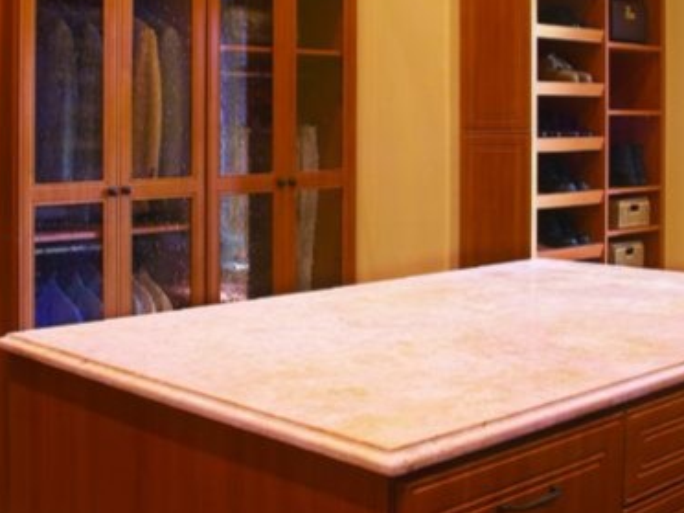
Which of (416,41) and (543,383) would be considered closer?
(543,383)

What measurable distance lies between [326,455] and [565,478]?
0.40 meters

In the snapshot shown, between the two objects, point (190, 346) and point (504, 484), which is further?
point (190, 346)

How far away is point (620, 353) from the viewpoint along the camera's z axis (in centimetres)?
190

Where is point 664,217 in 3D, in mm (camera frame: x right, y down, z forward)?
(1293, -159, 4606)

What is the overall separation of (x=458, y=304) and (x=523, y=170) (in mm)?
1651

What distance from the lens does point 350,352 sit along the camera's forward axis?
190 cm

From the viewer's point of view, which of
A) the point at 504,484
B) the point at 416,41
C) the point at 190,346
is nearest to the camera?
the point at 504,484

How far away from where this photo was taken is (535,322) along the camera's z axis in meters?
2.18

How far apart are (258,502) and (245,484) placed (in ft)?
0.10

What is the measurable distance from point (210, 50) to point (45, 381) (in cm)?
218

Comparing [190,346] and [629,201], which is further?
[629,201]

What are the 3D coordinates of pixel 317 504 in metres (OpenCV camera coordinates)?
(-0.03, 0.31, 1.43)

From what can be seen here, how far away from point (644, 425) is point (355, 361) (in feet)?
1.48

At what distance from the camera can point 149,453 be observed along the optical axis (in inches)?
66.4

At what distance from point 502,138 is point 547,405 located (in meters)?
2.52

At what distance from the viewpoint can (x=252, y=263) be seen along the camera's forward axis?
13.4 feet

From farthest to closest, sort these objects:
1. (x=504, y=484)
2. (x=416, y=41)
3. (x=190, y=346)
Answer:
(x=416, y=41) > (x=190, y=346) > (x=504, y=484)

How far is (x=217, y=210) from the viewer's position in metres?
3.94

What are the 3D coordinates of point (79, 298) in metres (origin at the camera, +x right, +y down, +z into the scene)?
(-0.84, 0.13, 3.62)

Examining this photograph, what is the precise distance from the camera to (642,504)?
1764 millimetres

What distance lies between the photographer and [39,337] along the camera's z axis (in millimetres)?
1975

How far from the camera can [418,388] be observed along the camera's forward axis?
5.41 ft
